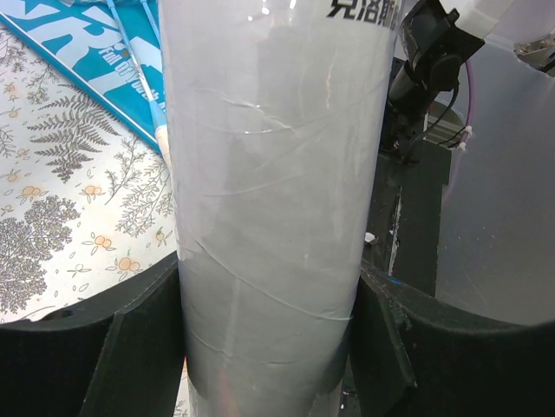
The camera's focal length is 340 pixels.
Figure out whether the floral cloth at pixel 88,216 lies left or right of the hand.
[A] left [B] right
A
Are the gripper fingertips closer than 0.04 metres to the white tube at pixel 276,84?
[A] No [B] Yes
A
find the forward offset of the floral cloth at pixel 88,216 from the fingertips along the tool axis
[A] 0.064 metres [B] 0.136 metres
B
